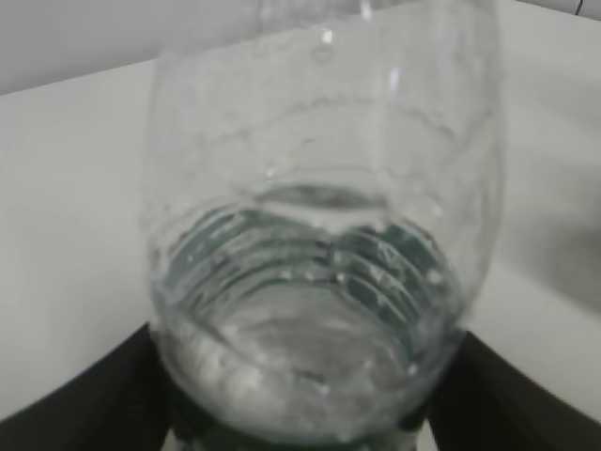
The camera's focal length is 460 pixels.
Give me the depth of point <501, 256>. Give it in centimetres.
Approximately 22.0 cm.
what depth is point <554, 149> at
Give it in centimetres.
Approximately 30.9 cm.
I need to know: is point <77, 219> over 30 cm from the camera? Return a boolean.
False
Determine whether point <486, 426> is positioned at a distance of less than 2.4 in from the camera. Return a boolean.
False
